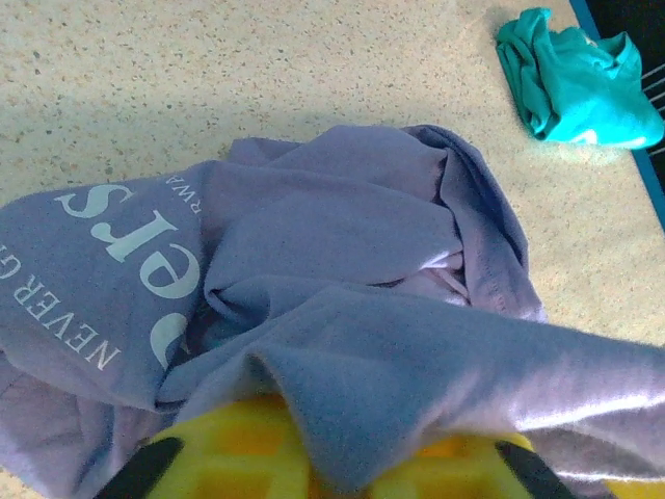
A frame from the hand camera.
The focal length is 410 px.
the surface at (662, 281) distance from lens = 50.9 cm
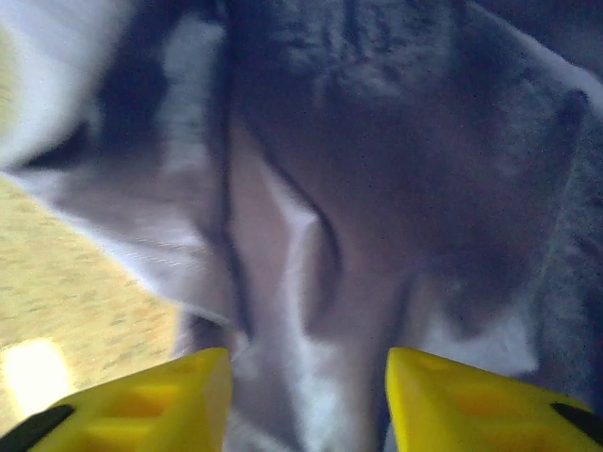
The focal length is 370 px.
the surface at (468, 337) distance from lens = 14.6 cm
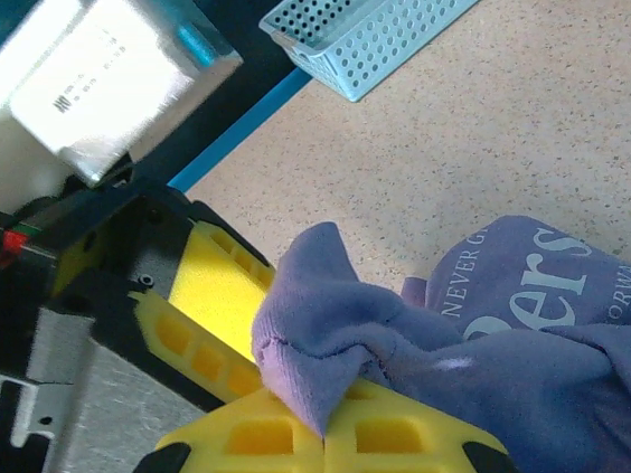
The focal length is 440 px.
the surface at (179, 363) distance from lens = 10.1 cm
